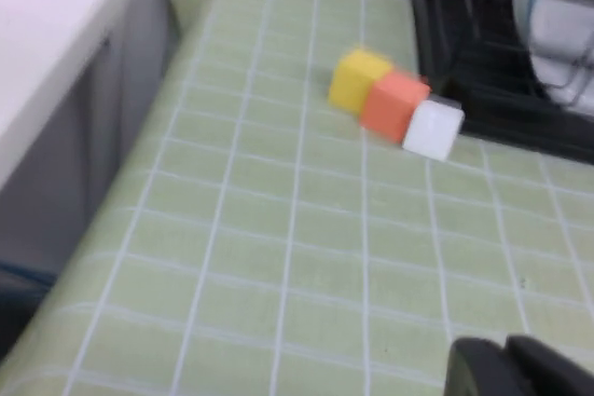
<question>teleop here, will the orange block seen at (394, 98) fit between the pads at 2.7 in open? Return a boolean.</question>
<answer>true</answer>
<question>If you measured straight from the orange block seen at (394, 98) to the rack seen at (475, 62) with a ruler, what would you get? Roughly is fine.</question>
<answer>Roughly 5 in in a straight line.</answer>
